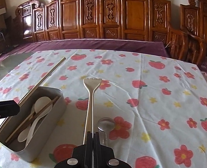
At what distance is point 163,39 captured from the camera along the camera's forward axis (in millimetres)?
1113

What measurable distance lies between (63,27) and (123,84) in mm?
1250

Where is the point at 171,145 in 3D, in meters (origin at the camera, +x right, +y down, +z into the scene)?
(0.161, 0.135, 0.246)

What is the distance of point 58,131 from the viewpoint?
0.294 meters

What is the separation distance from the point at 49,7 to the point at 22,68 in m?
1.125

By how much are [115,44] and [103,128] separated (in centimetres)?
93.4

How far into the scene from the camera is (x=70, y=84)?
45.2 centimetres

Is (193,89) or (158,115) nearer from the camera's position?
(158,115)

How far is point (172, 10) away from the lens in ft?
3.289

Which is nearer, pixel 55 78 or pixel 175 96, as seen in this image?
pixel 175 96

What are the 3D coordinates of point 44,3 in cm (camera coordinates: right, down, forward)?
(-72.4, -108.5, 133.7)

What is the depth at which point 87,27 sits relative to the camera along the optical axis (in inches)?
50.89

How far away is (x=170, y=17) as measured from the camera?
3.308ft

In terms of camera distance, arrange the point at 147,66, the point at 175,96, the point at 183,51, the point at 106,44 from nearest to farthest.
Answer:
the point at 175,96 → the point at 147,66 → the point at 183,51 → the point at 106,44

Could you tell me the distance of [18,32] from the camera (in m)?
1.557

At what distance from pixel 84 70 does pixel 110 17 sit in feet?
3.006

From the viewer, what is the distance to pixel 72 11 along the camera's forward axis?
1.260 metres
